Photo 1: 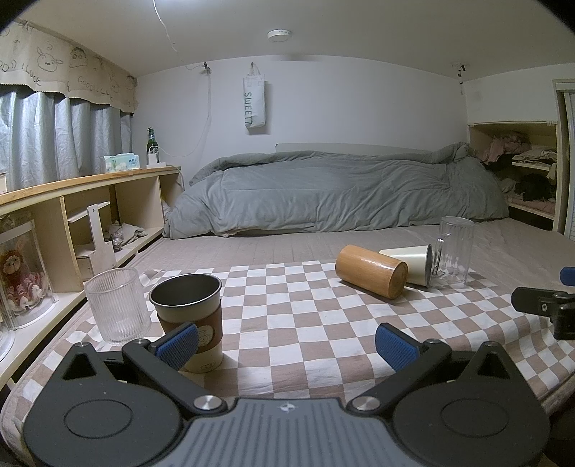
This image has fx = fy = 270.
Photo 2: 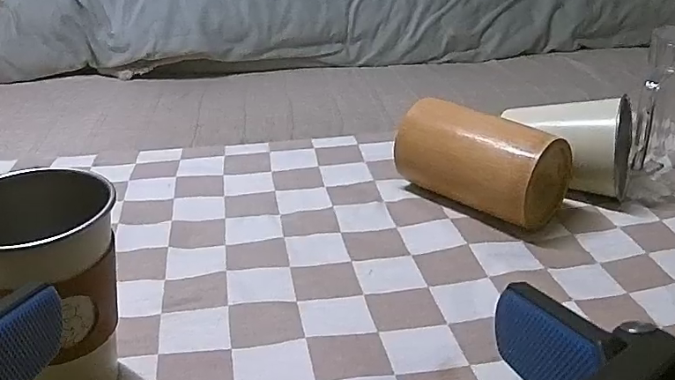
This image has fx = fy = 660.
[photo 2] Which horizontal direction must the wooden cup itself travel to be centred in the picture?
Left

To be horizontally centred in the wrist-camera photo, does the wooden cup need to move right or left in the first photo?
Left

